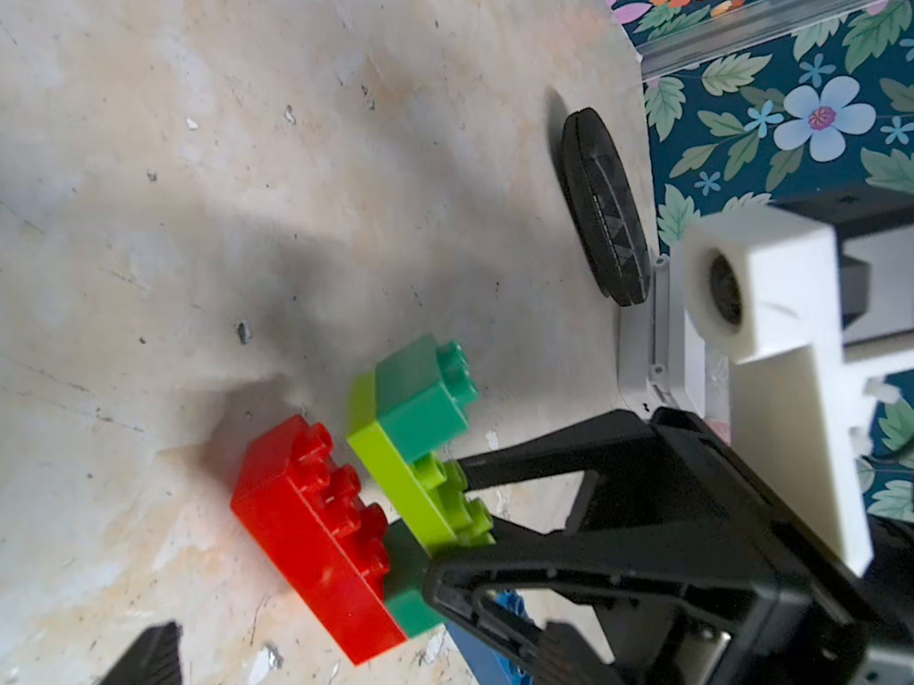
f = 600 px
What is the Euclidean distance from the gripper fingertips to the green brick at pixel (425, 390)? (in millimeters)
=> 66 mm
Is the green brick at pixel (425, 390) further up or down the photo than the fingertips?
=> up
